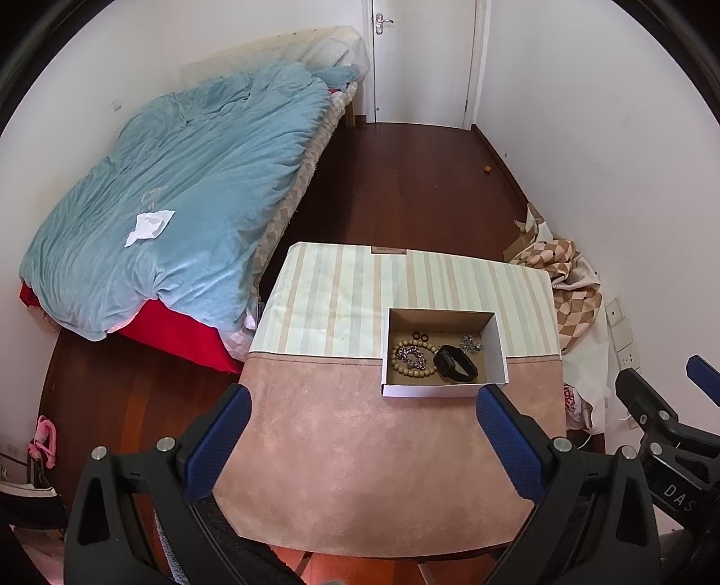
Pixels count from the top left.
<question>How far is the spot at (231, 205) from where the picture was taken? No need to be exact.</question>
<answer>19 inches.</answer>
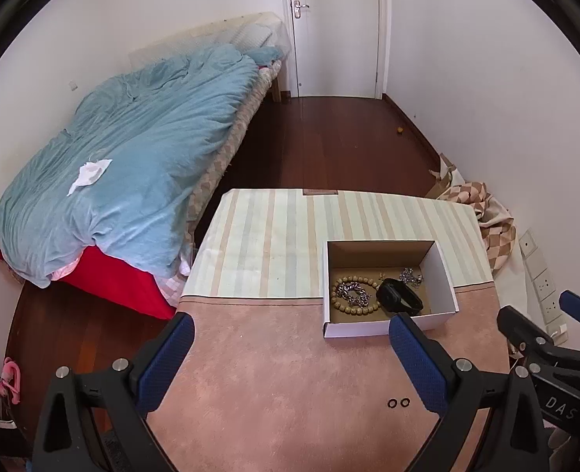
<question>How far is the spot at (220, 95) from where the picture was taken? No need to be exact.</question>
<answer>27 inches.</answer>
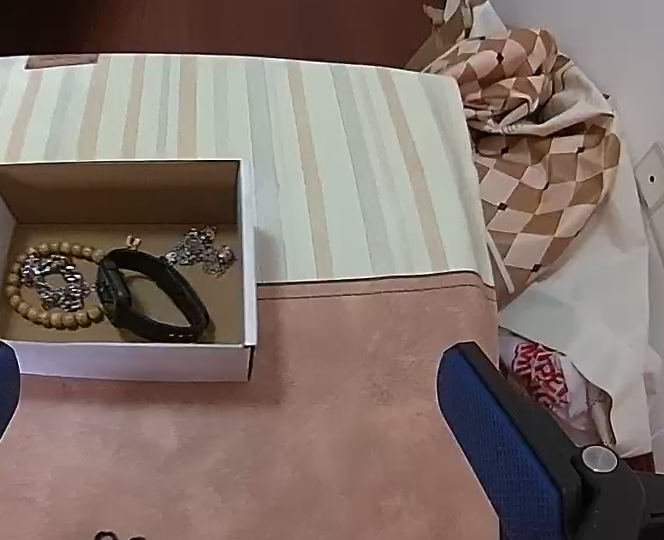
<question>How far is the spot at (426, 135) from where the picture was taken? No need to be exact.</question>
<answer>17 inches.</answer>
